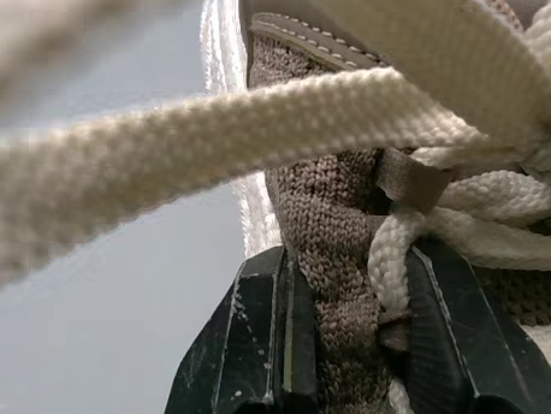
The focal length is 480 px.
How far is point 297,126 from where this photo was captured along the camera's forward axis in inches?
2.69

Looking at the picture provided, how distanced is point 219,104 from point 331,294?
0.04m

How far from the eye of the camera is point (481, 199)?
3.37 inches

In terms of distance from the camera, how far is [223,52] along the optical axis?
121 mm

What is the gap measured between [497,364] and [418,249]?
0.082 feet

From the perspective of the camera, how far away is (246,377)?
6.3 centimetres

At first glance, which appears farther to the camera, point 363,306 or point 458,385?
point 363,306

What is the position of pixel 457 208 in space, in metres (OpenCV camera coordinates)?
(0.034, 0.000, 0.086)

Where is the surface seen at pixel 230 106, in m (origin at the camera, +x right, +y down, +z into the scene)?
(-0.006, -0.013, 0.063)

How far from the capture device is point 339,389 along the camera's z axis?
0.08 metres

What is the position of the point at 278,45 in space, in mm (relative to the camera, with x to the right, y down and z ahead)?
(1, -35, 102)

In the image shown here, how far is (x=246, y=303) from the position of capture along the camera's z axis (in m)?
0.07

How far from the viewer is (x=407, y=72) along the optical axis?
0.214 ft

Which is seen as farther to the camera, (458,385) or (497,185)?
(497,185)

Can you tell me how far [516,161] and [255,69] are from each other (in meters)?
0.06

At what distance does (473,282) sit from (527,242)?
2.0 cm

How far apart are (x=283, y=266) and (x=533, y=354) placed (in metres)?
0.04

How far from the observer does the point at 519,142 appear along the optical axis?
74 mm

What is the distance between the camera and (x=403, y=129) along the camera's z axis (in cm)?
7.5
